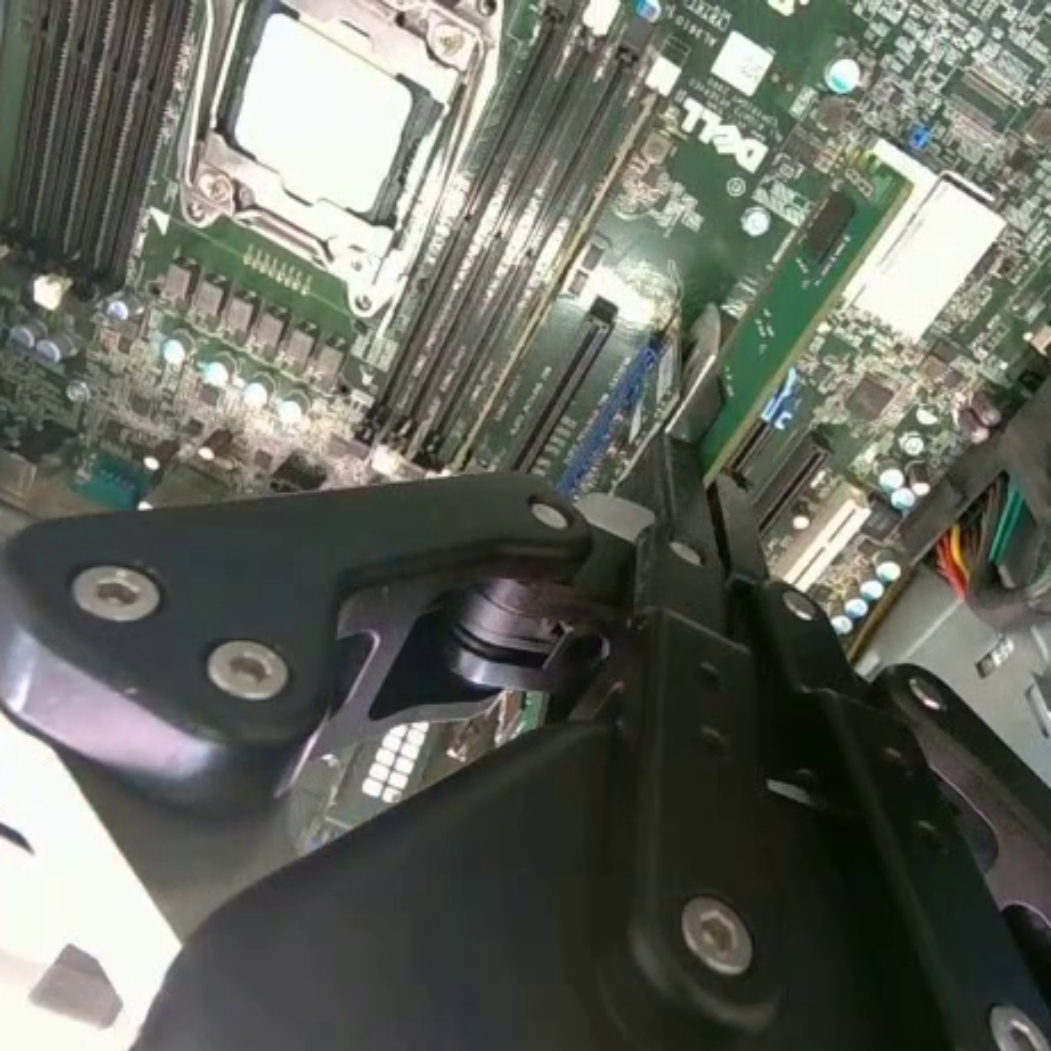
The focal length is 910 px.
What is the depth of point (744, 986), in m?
0.06
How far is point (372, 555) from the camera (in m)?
0.09
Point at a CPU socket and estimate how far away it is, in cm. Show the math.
Pixel: (345, 112)
Edge pixels: (212, 94), (452, 174)
Span in pixels = √((452 - 212)² + (174 - 94)²) = 253 px
Actual span ≈ 7.0 cm
Depth = focal length · actual span / span in pixels = 910 · 7.0 / 253 = 25.2 cm
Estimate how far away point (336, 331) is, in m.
0.29
